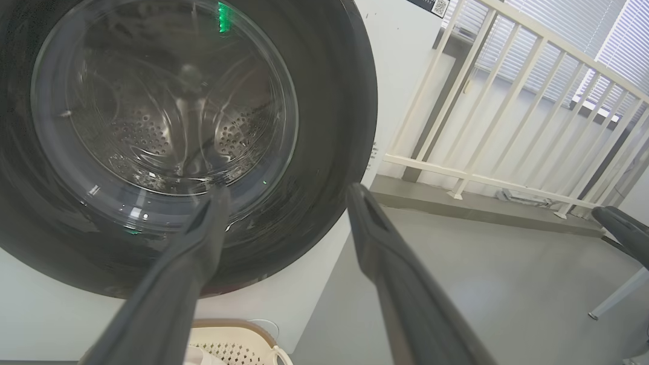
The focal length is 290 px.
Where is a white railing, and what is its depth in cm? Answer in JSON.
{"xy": [581, 148], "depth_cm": 171.3}
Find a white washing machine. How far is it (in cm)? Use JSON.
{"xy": [143, 67], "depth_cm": 36.0}
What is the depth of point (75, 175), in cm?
37.0
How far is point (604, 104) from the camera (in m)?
1.586
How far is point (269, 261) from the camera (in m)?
0.428
